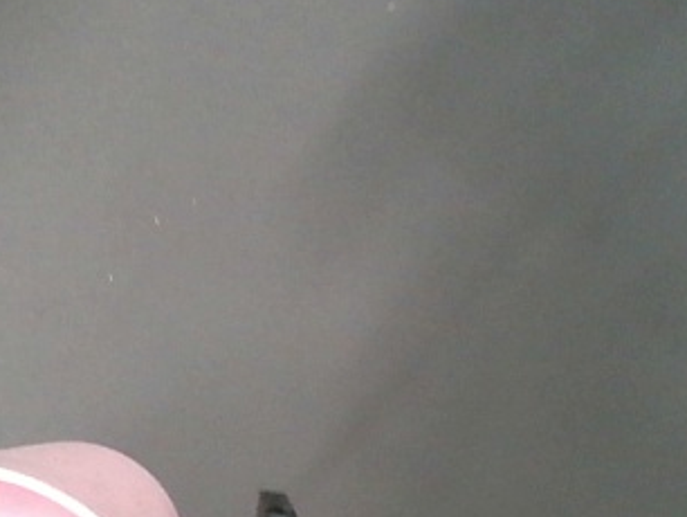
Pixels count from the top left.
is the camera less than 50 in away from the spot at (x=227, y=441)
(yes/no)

Yes.

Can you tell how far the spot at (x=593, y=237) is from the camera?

20.2 in.

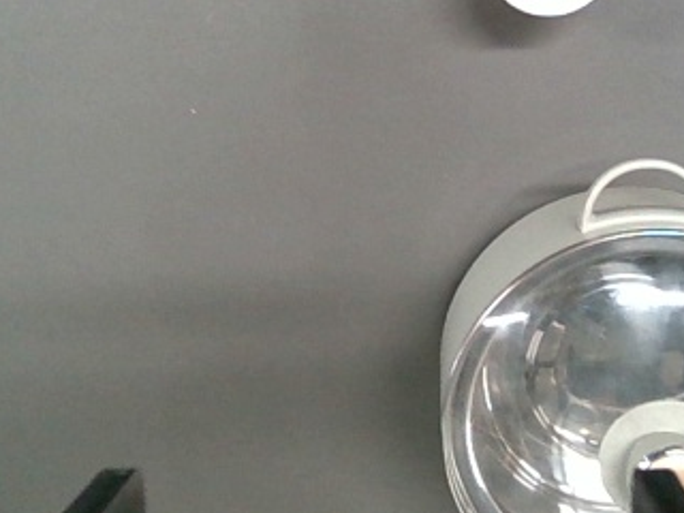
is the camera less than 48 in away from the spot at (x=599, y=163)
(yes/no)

Yes.

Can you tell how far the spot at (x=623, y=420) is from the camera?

17.0 in.

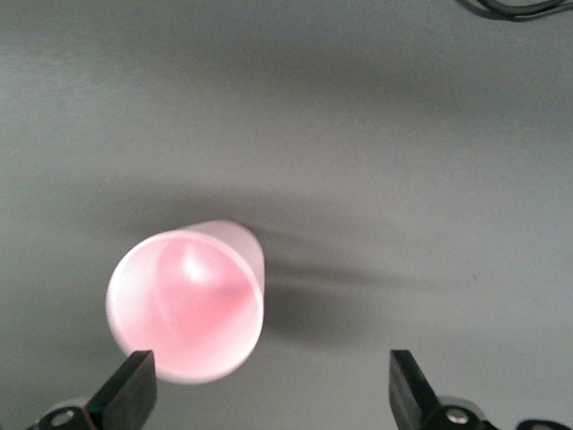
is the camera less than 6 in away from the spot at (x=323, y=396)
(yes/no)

No.

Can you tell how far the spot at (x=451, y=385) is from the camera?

11.1 in.

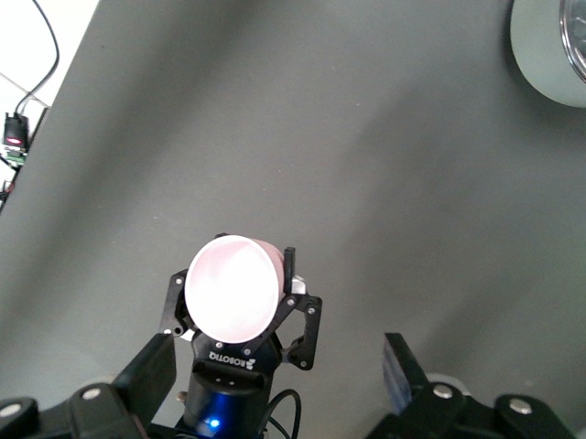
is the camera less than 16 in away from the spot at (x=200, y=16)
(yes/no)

No.

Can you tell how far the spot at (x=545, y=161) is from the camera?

21.9 in.

